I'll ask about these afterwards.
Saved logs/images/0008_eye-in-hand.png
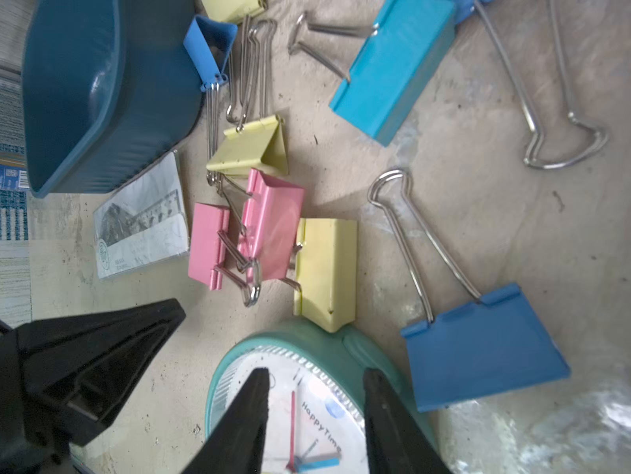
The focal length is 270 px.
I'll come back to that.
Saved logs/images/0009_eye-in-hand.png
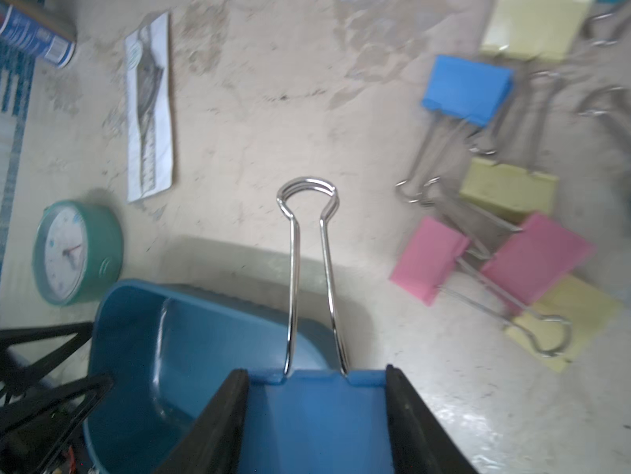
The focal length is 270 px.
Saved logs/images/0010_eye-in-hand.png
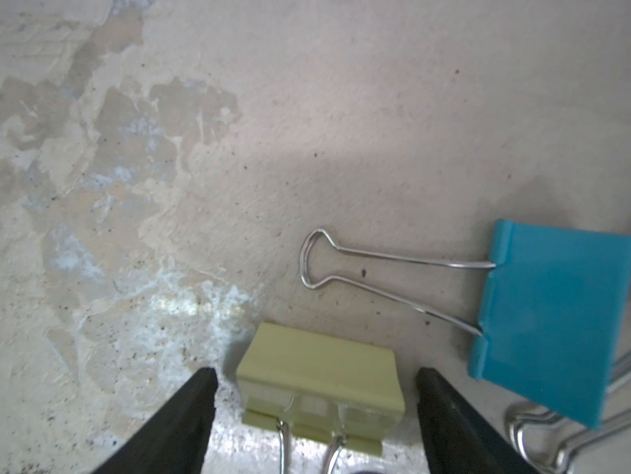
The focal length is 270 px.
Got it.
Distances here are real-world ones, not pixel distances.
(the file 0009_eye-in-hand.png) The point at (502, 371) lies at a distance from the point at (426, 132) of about 17.2 centimetres.
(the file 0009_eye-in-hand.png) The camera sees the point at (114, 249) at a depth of 33.5 centimetres.
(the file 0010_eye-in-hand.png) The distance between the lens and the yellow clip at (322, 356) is 9.1 centimetres.
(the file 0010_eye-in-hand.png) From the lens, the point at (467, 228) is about 9.8 centimetres away.
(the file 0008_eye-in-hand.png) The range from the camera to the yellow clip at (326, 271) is 13.2 centimetres.
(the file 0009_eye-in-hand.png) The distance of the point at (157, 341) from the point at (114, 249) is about 12.4 centimetres.
